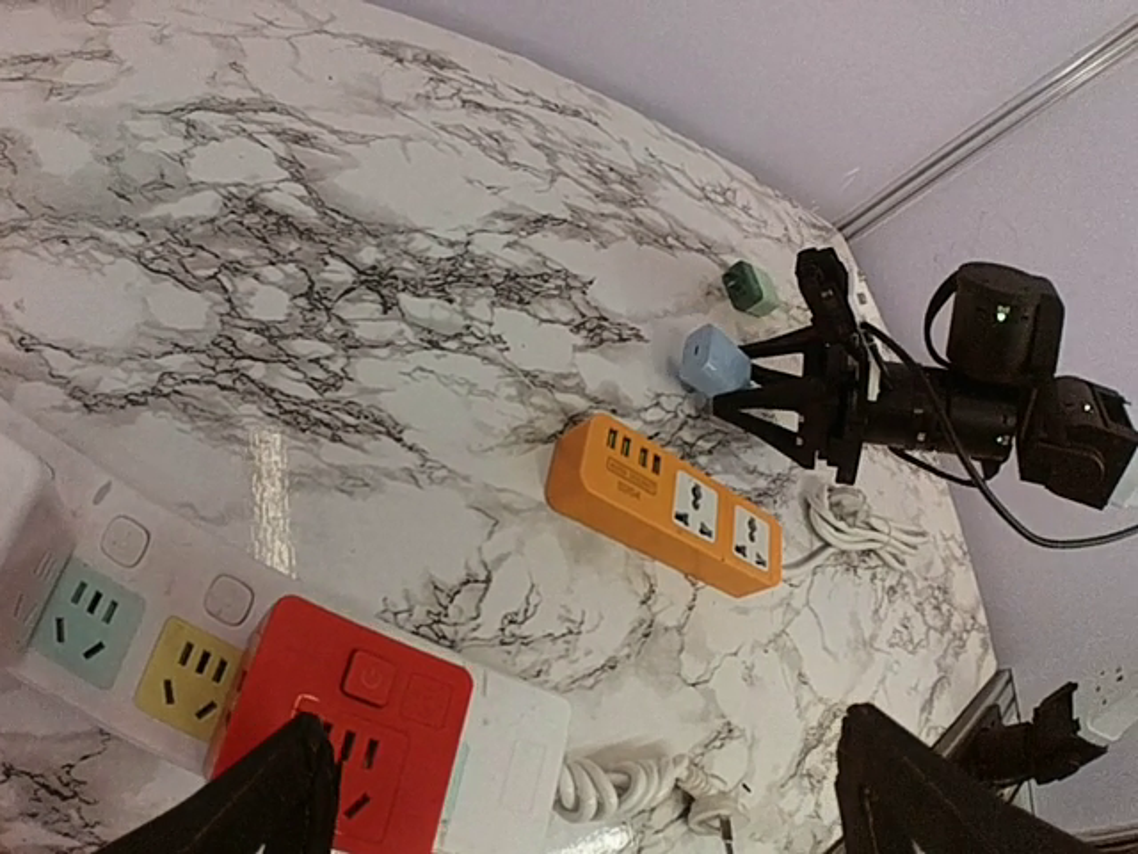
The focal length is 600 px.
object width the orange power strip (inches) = 2.3
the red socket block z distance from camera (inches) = 5.2
